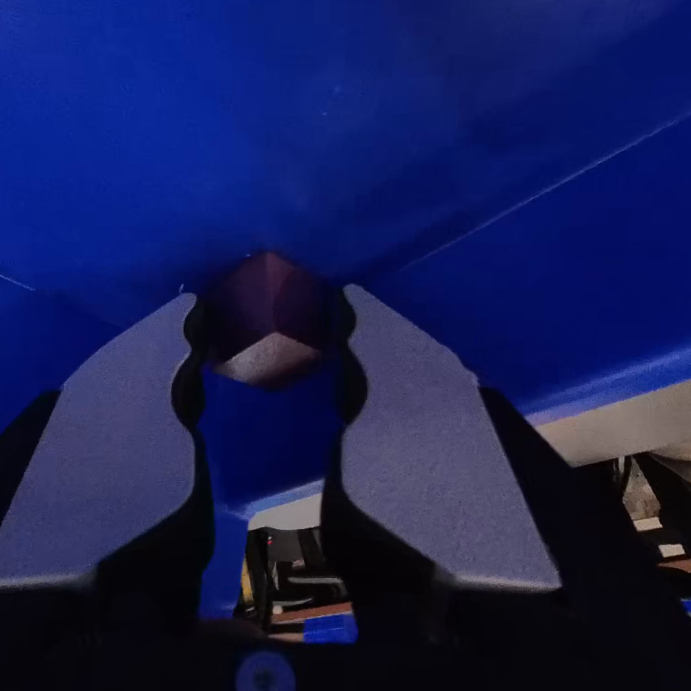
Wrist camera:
The z-distance from the camera to the point at column 313, row 255 is 131 mm.
The point at column 276, row 513 lies at roughly 395 mm from the camera.
The depth of the point at column 165, row 586 is 69 mm.
